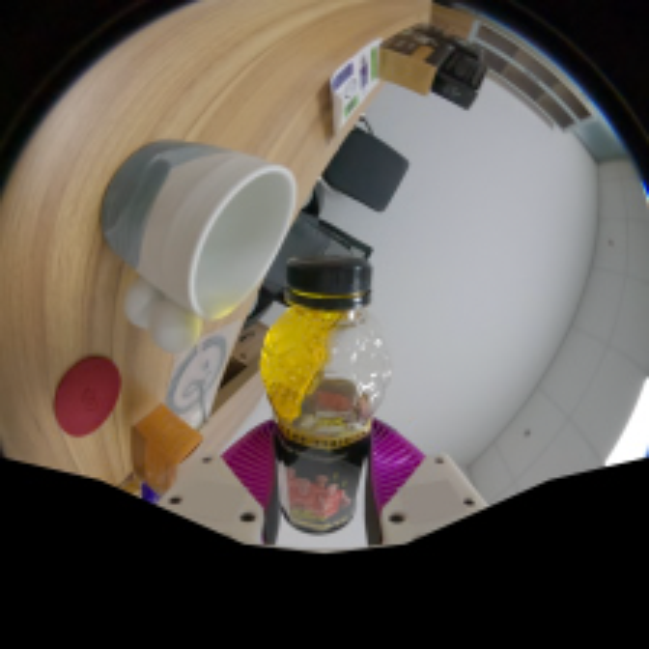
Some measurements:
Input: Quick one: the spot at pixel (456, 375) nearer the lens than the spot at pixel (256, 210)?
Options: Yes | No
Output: No
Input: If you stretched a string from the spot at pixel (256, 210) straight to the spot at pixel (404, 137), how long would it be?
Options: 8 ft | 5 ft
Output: 5 ft
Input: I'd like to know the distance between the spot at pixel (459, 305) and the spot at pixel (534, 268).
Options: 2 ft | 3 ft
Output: 2 ft
